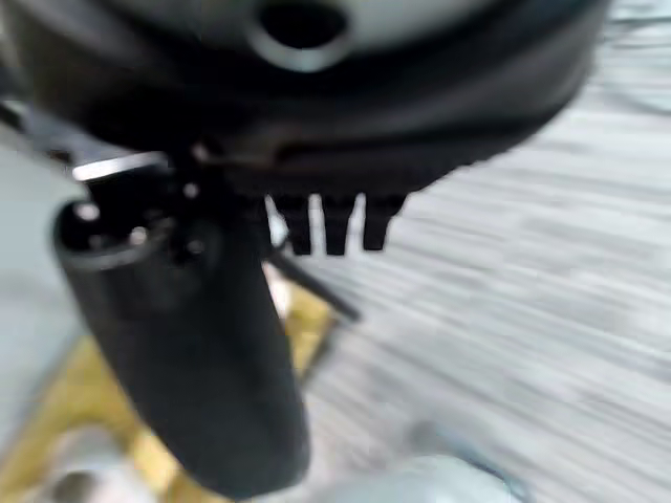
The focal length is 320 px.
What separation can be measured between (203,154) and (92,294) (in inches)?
1.30

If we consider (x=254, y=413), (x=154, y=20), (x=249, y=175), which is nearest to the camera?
(x=154, y=20)

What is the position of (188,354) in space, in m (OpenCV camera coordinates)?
(-0.032, 0.020, 0.068)

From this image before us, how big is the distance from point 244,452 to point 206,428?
16mm

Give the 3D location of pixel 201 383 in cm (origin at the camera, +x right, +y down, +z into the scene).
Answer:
(-3.0, 2.8, 7.2)

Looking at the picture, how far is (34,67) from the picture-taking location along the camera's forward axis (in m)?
0.045

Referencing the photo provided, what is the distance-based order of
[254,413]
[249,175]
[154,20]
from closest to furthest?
[154,20] < [249,175] < [254,413]

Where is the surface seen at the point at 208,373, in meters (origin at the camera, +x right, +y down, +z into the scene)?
(-0.029, 0.026, 0.071)

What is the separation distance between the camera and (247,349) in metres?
0.073

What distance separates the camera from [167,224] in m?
0.058

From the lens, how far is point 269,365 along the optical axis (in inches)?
3.11

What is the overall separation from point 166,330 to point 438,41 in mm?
68

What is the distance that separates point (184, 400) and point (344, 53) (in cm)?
7.7

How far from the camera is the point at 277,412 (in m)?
0.085

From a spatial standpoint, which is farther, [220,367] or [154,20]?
[220,367]

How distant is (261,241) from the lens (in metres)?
0.078

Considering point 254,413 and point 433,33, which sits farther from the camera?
point 254,413

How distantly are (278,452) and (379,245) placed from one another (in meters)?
0.089

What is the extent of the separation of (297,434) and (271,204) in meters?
0.069

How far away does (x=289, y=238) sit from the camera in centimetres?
14.5

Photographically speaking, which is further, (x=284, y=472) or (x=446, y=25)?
(x=284, y=472)

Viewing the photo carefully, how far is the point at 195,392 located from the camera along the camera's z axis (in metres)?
0.073

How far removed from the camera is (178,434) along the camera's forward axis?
0.082 meters
